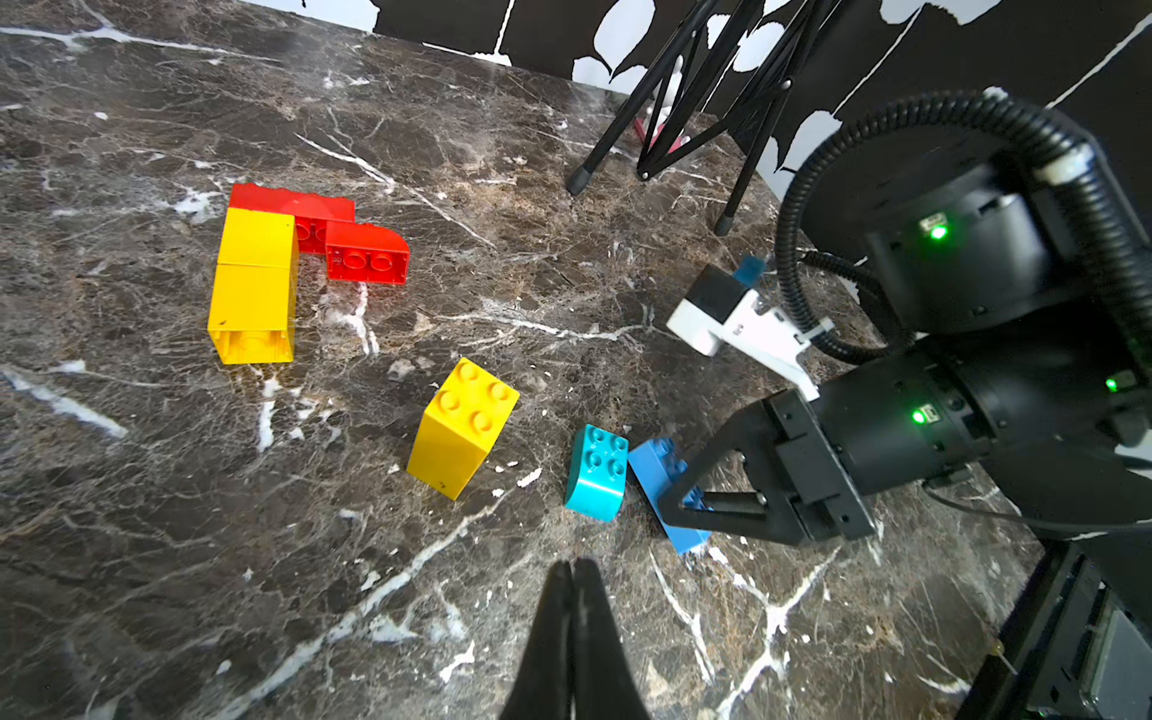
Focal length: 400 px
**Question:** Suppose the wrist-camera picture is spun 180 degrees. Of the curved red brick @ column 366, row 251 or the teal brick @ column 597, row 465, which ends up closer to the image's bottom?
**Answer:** the curved red brick

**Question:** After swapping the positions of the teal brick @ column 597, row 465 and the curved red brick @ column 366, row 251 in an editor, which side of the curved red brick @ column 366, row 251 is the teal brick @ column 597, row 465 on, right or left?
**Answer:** left

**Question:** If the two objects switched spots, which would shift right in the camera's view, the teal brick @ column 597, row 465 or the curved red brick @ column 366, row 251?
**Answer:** the curved red brick

